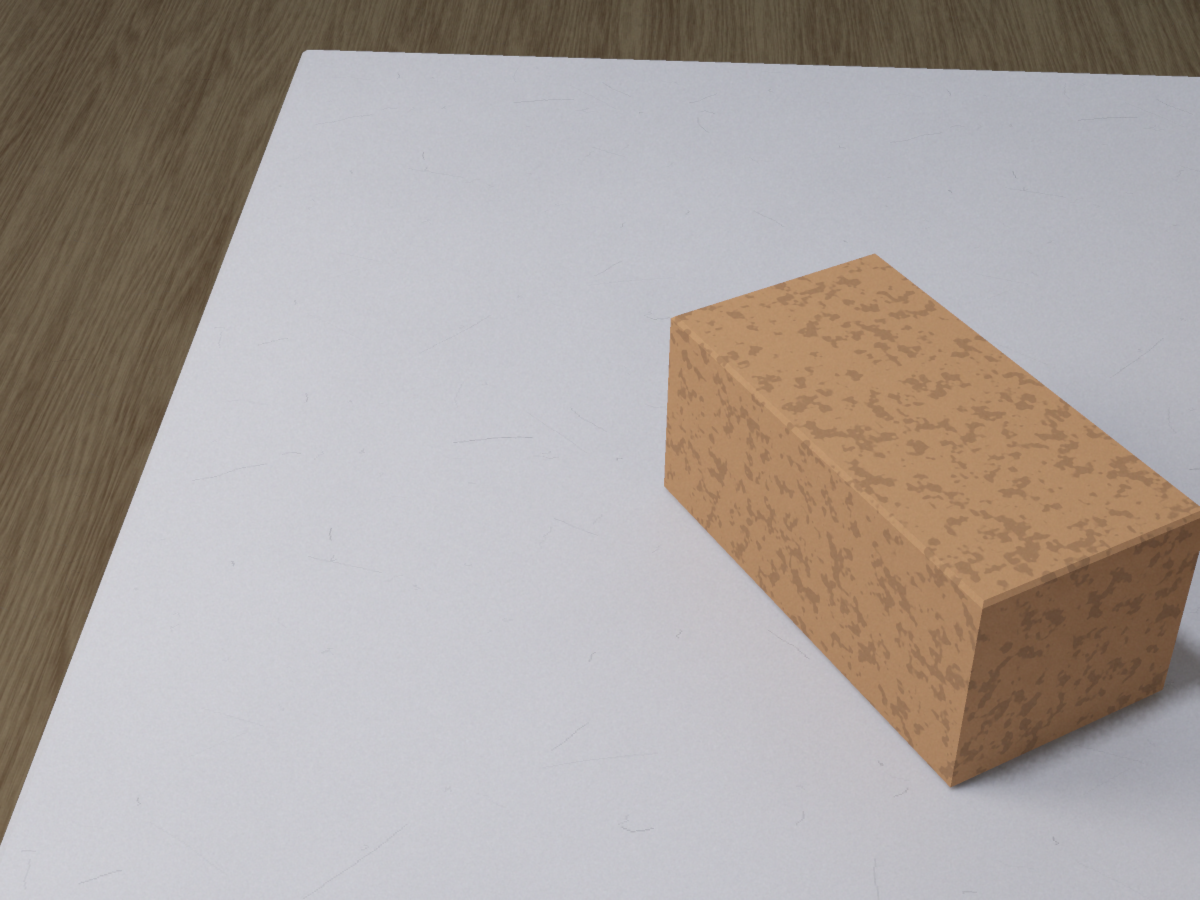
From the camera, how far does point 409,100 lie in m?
0.530

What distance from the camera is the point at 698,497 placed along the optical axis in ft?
1.252

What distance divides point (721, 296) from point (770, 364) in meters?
0.099

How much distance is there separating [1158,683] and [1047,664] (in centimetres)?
3.5

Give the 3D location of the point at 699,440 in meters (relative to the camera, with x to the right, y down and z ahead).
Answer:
(0.019, -0.002, 0.374)

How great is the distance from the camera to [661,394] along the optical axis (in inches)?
16.58

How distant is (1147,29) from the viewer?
2.465 meters

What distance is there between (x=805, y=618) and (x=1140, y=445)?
98 mm

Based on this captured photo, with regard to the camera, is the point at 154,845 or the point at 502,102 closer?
the point at 154,845

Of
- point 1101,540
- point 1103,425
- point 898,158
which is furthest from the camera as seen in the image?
point 898,158

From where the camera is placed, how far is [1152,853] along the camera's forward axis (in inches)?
12.57

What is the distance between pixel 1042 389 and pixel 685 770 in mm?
96

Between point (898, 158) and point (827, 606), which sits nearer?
point (827, 606)

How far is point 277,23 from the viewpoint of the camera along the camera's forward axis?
245.1 centimetres

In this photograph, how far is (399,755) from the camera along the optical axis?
33.5 centimetres

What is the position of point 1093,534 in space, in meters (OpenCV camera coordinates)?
(0.082, 0.014, 0.318)

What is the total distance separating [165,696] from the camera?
34.6 cm
